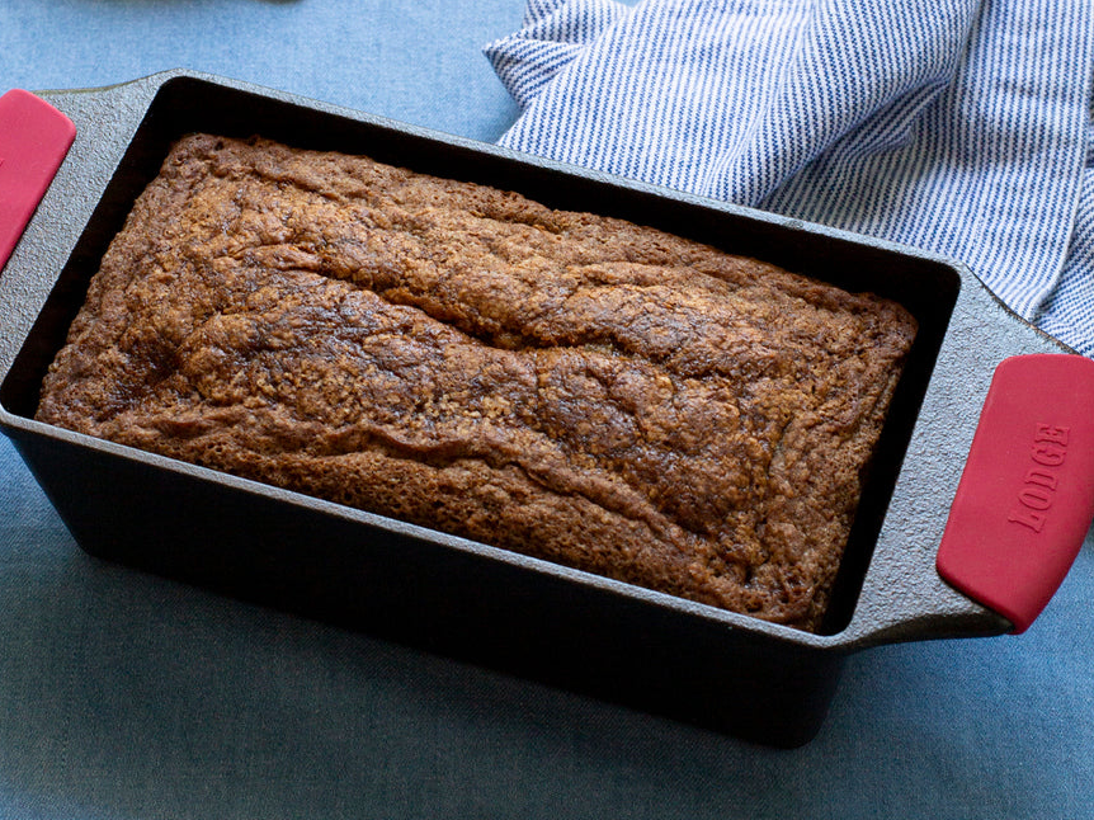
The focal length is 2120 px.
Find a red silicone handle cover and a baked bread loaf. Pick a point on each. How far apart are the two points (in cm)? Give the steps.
Red silicone handle cover: at (1028, 485), depth ~ 52.0 cm
Baked bread loaf: at (489, 370), depth ~ 54.6 cm
Gap in the image plane ~ 13.5 cm
Depth gap = 54.6 - 52.0 = 2.6 cm
Distance = sqrt(gap in the image plane**2 + depth gap**2) = sqrt(13.5**2 + 2.6**2) = 13.7 cm
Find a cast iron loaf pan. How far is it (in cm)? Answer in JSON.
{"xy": [451, 595], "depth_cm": 54.0}
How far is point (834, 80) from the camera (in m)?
0.62
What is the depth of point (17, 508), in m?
0.61
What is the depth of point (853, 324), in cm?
55.9
